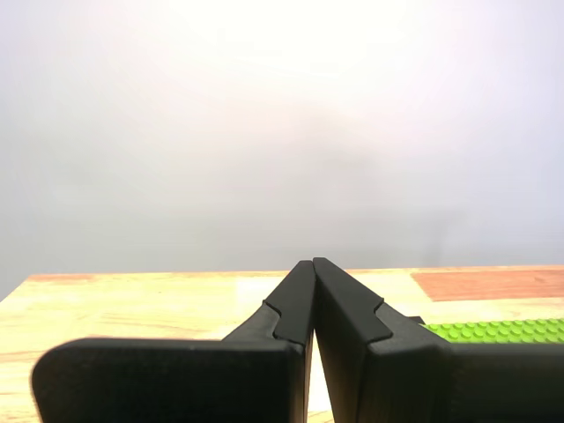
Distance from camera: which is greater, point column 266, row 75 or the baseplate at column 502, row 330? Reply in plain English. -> Looks like point column 266, row 75.
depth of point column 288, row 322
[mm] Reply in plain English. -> About 64 millimetres from the camera.
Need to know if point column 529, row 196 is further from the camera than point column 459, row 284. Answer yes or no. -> Yes.
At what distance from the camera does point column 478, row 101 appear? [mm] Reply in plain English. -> That's 997 millimetres.
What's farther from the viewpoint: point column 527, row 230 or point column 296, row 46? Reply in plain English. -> Point column 527, row 230 is farther.
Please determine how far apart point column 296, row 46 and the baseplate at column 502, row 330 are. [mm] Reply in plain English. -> ~776 millimetres
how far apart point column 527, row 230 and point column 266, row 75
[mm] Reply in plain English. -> Close to 999 millimetres.
